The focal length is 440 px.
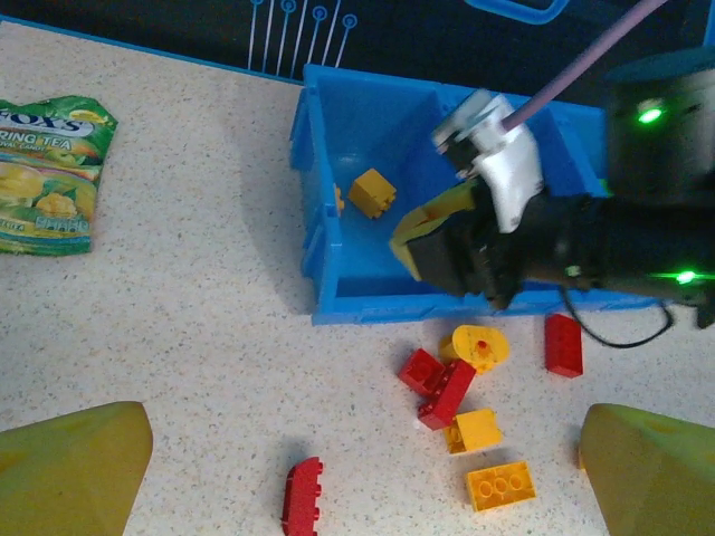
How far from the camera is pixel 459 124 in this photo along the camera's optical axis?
248mm

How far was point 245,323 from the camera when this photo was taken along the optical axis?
403 mm

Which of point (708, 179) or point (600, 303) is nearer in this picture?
point (708, 179)

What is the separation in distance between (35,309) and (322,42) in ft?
1.41

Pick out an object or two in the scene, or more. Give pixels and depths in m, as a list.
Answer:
- green packet [45, 168]: 0.382 m

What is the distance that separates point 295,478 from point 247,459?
1.92 inches

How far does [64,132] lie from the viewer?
0.41m

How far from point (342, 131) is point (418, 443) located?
0.34 m

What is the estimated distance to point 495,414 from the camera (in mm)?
435

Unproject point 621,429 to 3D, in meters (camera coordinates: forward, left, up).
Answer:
(0.079, -0.049, -0.030)

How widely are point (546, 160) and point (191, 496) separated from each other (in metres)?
0.50

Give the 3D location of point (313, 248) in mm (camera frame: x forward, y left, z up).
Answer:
(384, 39, 17)

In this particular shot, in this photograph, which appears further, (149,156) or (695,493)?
(149,156)

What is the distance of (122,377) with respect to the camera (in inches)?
13.88

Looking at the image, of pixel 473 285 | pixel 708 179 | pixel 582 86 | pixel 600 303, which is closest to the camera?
pixel 708 179

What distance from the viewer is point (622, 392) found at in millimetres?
493

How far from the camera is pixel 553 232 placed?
0.26 metres

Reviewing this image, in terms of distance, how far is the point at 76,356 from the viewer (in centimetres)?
34.9
